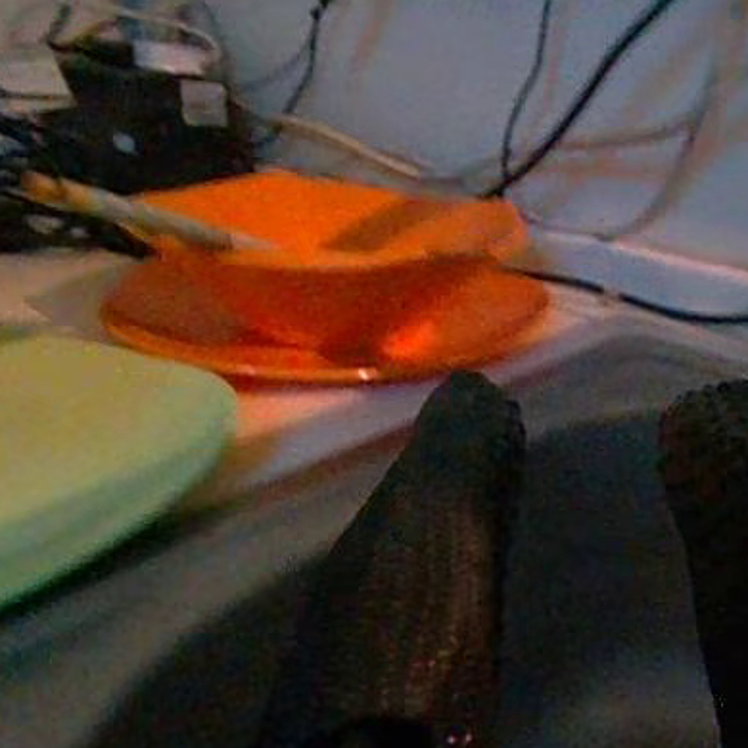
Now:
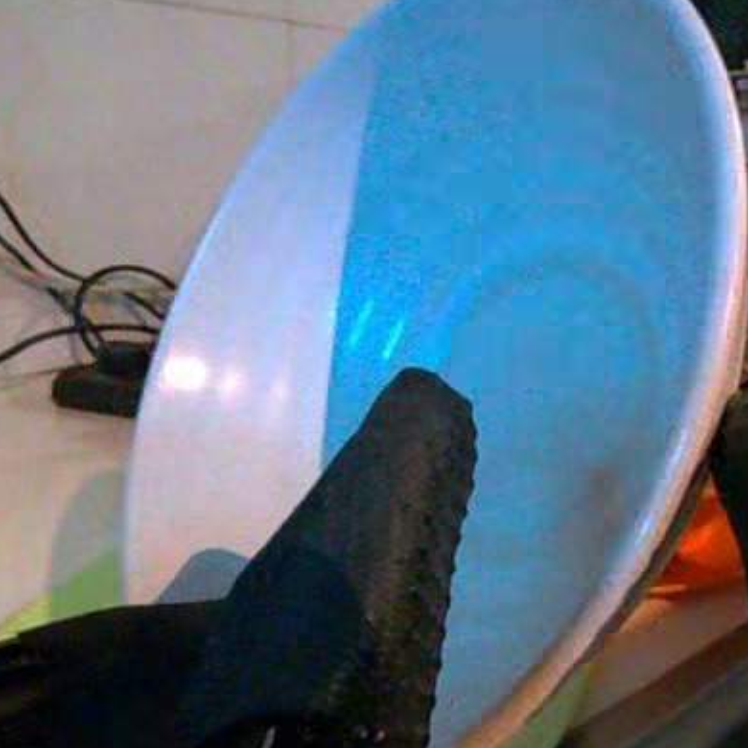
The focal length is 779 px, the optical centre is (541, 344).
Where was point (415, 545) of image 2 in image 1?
on the gripper
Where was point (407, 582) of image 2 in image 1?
on the gripper
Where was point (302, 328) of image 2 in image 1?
out of view
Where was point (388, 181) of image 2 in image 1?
out of view
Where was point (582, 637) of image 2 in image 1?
moved
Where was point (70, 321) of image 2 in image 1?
out of view
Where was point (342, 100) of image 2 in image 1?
out of view
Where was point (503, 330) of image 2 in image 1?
out of view
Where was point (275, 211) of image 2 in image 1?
out of view
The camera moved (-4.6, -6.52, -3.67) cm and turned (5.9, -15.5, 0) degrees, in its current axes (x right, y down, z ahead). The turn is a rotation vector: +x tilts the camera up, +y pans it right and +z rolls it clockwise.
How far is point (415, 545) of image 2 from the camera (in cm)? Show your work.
Match in image 1: it moves with the camera, so can't triangulate
Depth by eye ≈ 7.0 cm
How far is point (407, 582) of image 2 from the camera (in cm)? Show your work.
Match in image 1: it moves with the camera, so can't triangulate
Depth by eye ≈ 6.6 cm
